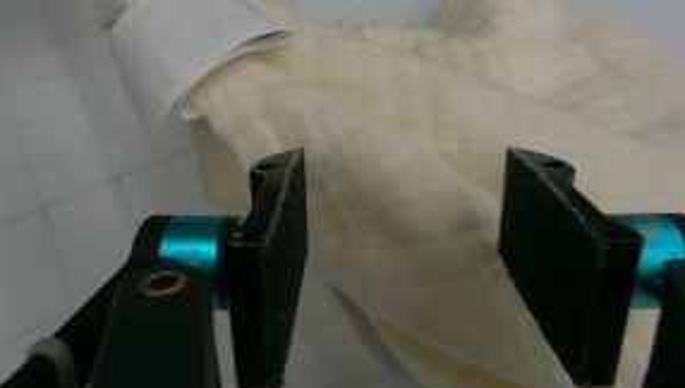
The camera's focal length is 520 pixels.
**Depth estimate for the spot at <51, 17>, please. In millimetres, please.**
219 millimetres

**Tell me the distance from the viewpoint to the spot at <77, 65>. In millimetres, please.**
204 millimetres

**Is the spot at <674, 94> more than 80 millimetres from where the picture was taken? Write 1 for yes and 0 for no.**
1

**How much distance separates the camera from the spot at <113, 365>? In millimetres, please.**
55 millimetres

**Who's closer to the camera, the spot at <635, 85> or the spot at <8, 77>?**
The spot at <635, 85>

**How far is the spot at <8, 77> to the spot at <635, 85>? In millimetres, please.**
227 millimetres

